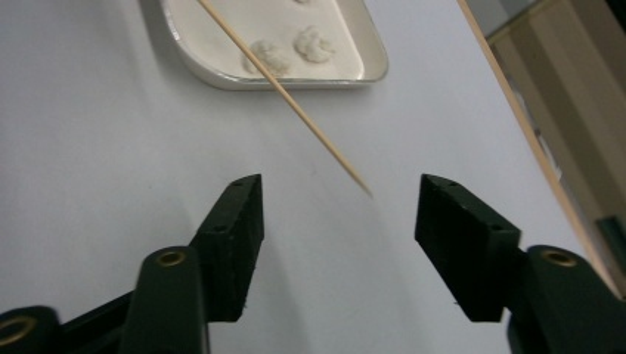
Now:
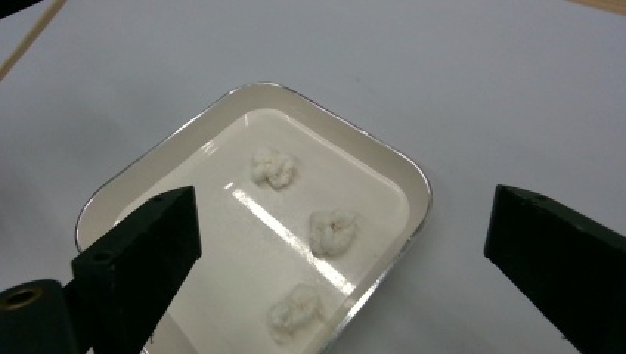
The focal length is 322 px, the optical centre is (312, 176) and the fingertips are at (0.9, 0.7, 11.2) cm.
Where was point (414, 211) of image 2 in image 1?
[368, 73]
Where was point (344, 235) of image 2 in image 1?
[323, 53]
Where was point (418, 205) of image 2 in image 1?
[374, 71]
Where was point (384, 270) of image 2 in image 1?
[345, 81]
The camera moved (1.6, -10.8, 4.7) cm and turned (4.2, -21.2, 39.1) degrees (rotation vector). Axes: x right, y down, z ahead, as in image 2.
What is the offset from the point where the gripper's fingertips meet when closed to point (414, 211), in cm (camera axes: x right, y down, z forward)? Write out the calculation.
In image 1: (368, 73)
Lens distortion: small
Corrected for the turn = (368, 73) rotated by (-4.2, 21.2, -39.1) degrees = (411, 35)
Disparity in y = 35 − 211 = -176 px
Pixels from centre = 35 − 176 = -141 px
Depth = (focal length × move down − pixels from centre × move ahead) / disparity = (322 × (-10.8) − (-141) × 4.7) / (-176) = (-3477.6 − (-662.7)) / (-176) = -2814.9 / (-176) = 16.0 cm
Right of the camera = (x − centre x) × depth / focal length = (414 − 312) × 16.0 / 322 = 5.1 cm
Down from the camera = (y − centre y) × depth / focal length = (211 − 176) × 16.0 / 322 = 1.7 cm
From the fingertips = (right, down, depth) − fingertips = (5.1, 1.7, 16.0) − (0.9, 0.7, 11.2) = (4.2, 1.0, 4.8) cm
Is that point where the fingertips would close? no
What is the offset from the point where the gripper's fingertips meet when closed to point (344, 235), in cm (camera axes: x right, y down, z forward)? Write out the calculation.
In image 1: (323, 53)
Lens distortion: small
Corrected for the turn = (323, 53) rotated by (-4.2, 21.2, -39.1) degrees = (361, 55)
Disparity in y = 55 − 235 = -180 px
Pixels from centre = 55 − 176 = -121 px
Depth = (focal length × move down − pixels from centre × move ahead) / disparity = (322 × (-10.8) − (-121) × 4.7) / (-180) = (-3477.6 − (-568.7)) / (-180) = -2908.9 / (-180) = 16.2 cm
Right of the camera = (x − centre x) × depth / focal length = (344 − 312) × 16.2 / 322 = 1.6 cm
Down from the camera = (y − centre y) × depth / focal length = (235 − 176) × 16.2 / 322 = 3.0 cm
From the fingertips = (right, down, depth) − fingertips = (1.6, 3.0, 16.2) − (0.9, 0.7, 11.2) = (0.7, 2.3, 5.0) cm
Is that point where the fingertips would close? no
